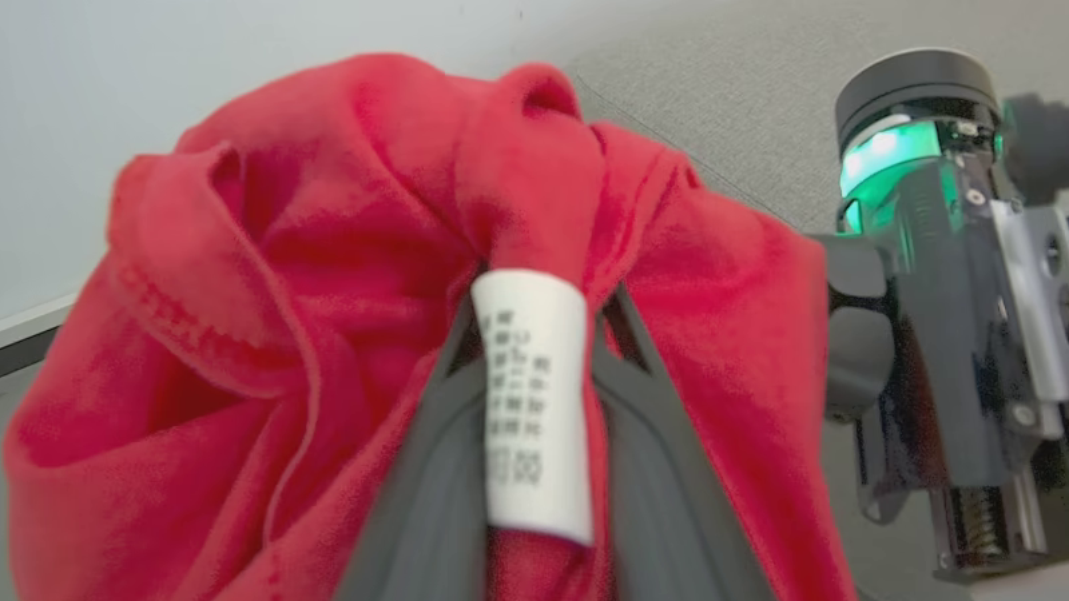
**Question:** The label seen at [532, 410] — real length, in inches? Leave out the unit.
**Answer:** 1.2

